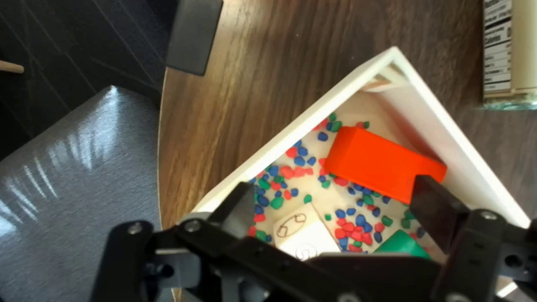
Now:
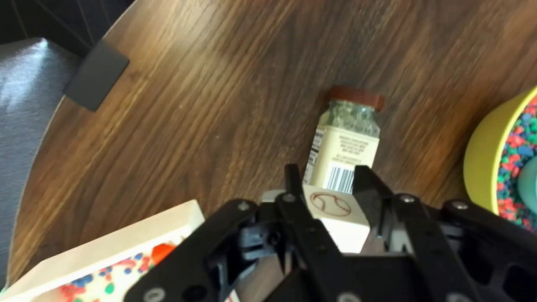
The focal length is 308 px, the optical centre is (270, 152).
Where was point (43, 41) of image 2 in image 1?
[113, 88]
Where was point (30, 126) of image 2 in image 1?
[126, 168]
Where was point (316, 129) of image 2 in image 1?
[482, 1]
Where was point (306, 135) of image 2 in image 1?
[469, 16]
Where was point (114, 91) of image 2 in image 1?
[217, 43]
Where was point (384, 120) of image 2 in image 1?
out of view
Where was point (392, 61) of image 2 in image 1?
out of view
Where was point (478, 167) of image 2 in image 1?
out of view
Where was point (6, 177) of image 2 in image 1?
[121, 219]
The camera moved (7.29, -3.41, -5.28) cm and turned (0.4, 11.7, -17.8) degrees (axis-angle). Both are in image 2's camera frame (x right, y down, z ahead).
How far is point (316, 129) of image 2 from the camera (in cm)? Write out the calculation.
Same point in image 1: (482, 1)
Lens distortion: small
Corrected for the turn = (482, 1) rotated by (-0.4, -11.7, 17.8) degrees = (430, 75)
Shift in x = 430 - 316 = 114 px
Pixels from centre = 430 - 270 = 160 px
Depth = (focal length · move right - pixels from centre · move ahead) / shift = (308 · 7.29 - 160 · (-5.28)) / 114 = (2245.32 - (-844.8)) / 114 = 3090.12 / 114 = 27.1 cm
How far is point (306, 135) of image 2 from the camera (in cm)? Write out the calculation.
Same point in image 1: (469, 16)
Lens distortion: small
Corrected for the turn = (469, 16) rotated by (-0.4, -11.7, 17.8) degrees = (417, 84)
Shift in x = 417 - 306 = 111 px
Pixels from centre = 417 - 270 = 147 px
Depth = (focal length · move right - pixels from centre · move ahead) / shift = (308 · 7.29 - 147 · (-5.28)) / 111 = (2245.32 - (-776.16)) / 111 = 3021.48 / 111 = 27.2 cm
